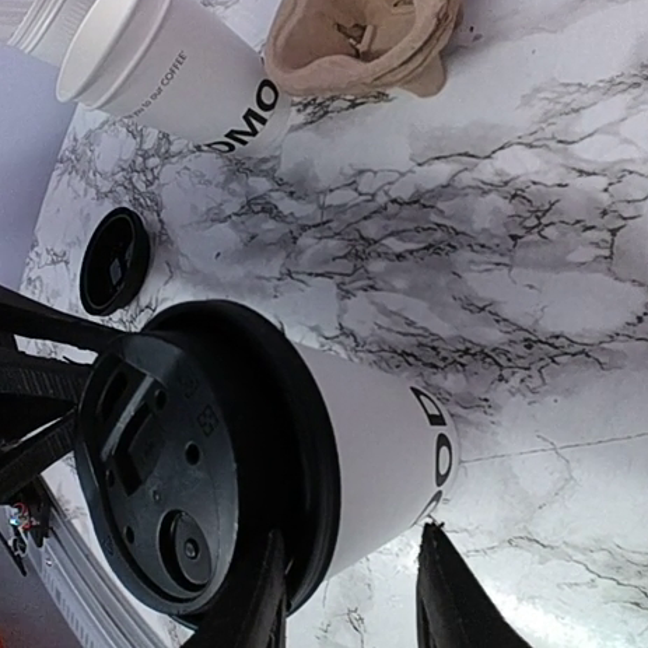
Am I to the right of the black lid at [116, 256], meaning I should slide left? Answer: yes
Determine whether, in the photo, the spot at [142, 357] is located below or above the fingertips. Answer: The spot at [142, 357] appears above the fingertips in the photo.
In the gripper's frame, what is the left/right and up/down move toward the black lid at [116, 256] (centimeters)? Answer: Move 19.3cm left and 3.7cm down.
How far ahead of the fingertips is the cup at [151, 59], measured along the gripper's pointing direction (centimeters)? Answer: Roughly 17.1cm ahead of the tips.
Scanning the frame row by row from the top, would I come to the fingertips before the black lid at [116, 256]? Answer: No.
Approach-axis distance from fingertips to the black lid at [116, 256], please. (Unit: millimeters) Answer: I'd say 295mm.
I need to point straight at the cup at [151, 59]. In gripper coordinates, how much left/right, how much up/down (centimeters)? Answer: The gripper should go 9.4cm left and 10.8cm up.
